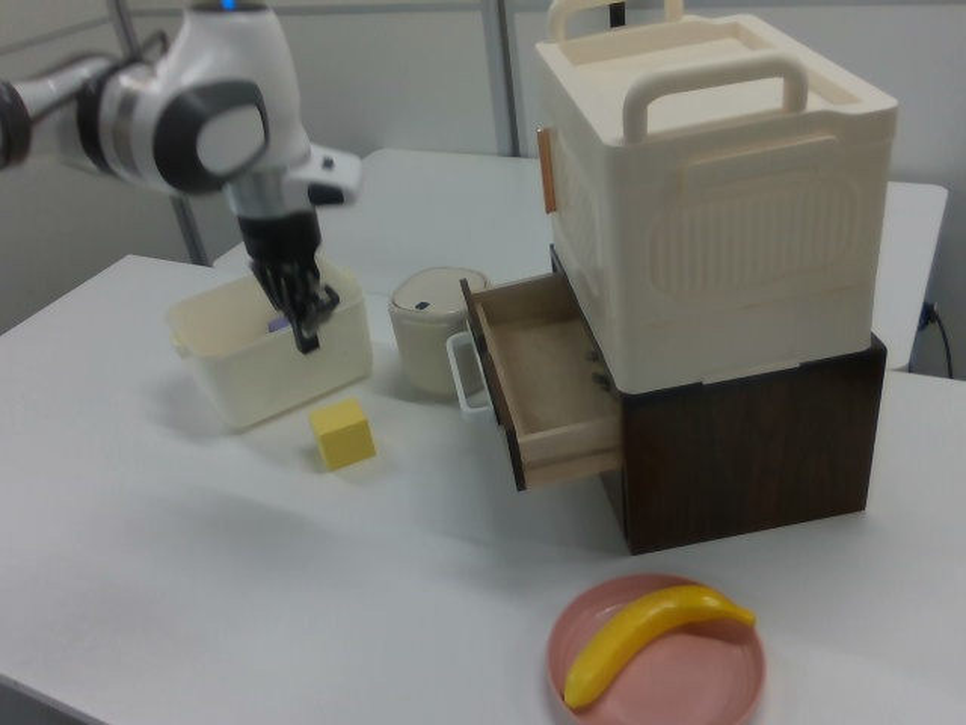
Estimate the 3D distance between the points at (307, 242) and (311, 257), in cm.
1.7
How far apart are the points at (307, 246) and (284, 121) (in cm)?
12.8
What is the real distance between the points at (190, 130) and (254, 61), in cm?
9.3
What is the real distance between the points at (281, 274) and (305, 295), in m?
0.033
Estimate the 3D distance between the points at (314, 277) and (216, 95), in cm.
22.2
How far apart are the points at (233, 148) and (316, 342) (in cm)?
27.6
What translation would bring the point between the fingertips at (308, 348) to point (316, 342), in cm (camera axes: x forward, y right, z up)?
-1.5, 1.1, 0.6
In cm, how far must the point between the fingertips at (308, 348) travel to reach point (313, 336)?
2.7
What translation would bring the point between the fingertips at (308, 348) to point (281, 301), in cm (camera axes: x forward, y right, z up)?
-4.6, -1.9, 4.7
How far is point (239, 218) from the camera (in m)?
0.871
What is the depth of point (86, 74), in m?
0.754
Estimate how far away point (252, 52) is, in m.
0.758
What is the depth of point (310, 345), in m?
0.970
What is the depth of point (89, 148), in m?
0.753
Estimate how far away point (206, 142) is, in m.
0.724
